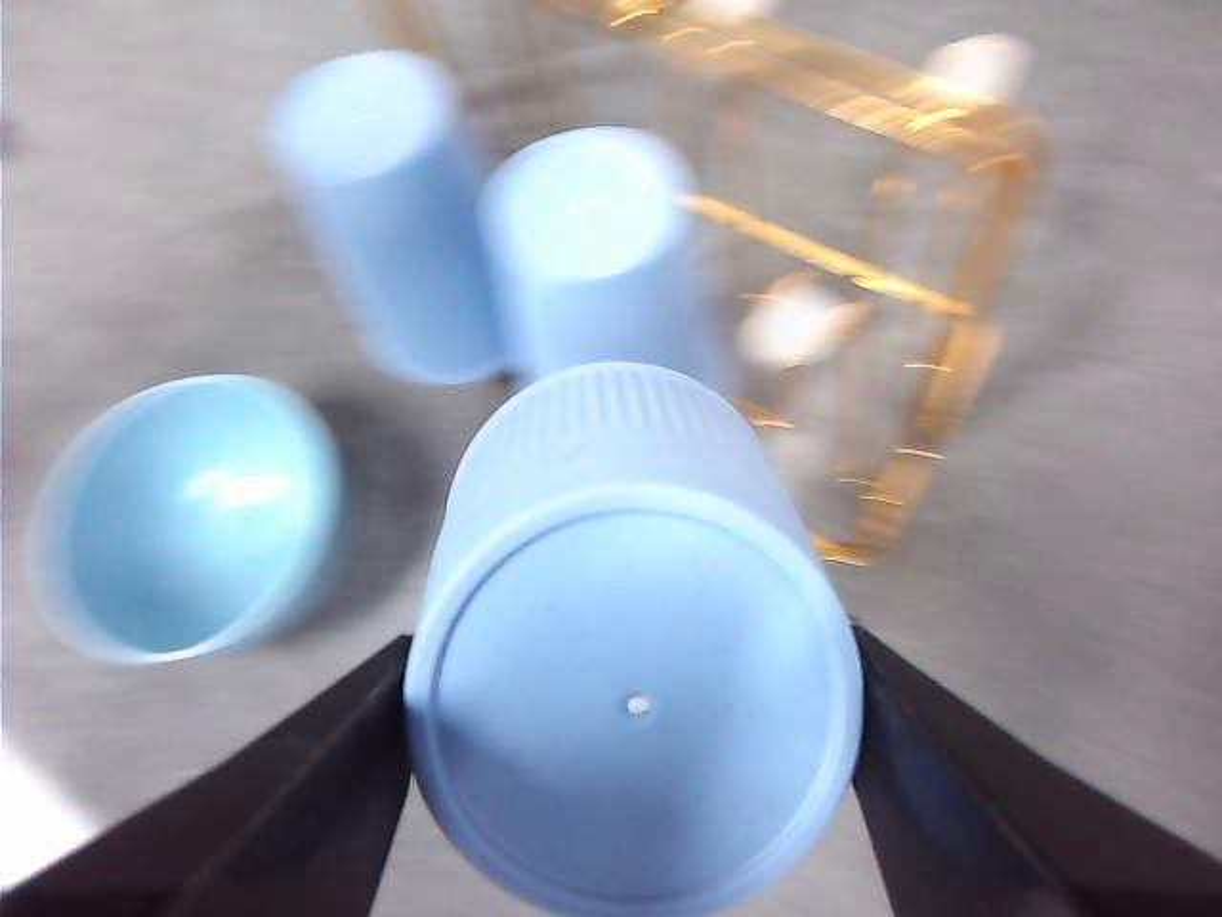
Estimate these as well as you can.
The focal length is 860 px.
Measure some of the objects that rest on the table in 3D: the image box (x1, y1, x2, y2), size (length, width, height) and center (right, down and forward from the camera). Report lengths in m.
- light blue bowl: [36, 374, 342, 663]; [0.121, 0.117, 0.058]; [-0.170, 0.031, 0.378] m

